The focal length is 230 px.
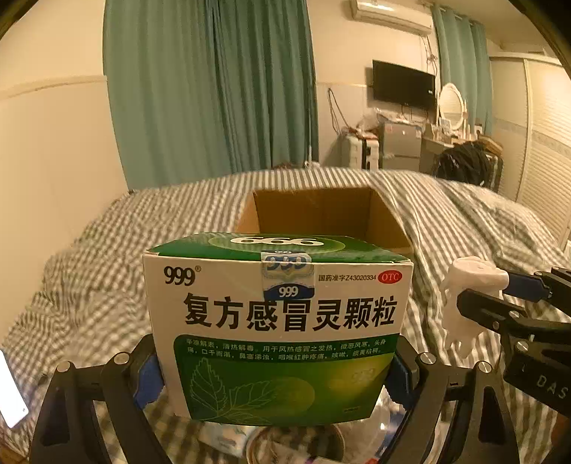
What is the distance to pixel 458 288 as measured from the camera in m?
0.12

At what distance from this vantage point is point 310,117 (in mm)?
2122

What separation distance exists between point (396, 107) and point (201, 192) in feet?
7.21

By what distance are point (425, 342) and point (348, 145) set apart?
1889 mm

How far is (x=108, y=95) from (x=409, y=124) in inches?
84.44

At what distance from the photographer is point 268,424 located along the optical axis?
0.229 feet

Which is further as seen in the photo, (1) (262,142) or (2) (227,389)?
(1) (262,142)

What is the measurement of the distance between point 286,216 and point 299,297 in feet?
1.15

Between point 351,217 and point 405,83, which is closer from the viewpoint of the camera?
point 351,217

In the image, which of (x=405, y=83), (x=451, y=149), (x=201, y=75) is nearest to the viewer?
(x=451, y=149)

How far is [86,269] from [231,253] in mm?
444

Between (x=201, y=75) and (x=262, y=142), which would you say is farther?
(x=262, y=142)

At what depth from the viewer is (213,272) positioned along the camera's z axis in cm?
6.5

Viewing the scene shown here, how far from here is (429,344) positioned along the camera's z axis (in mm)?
226

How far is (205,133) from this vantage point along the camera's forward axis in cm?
164.5

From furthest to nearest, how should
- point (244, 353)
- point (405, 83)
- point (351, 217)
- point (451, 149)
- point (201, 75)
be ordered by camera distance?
point (405, 83)
point (201, 75)
point (451, 149)
point (351, 217)
point (244, 353)

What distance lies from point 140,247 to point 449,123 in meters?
2.76

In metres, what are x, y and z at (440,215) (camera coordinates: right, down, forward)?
(0.369, -0.046, 0.454)

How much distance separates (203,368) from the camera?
0.220ft

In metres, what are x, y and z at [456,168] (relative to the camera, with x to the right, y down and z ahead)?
(1.080, -0.417, 1.110)

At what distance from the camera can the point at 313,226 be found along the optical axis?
42.3 cm

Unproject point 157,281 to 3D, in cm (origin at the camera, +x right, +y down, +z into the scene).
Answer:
(-4.1, 1.5, 6.4)

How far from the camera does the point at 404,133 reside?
171.6 cm
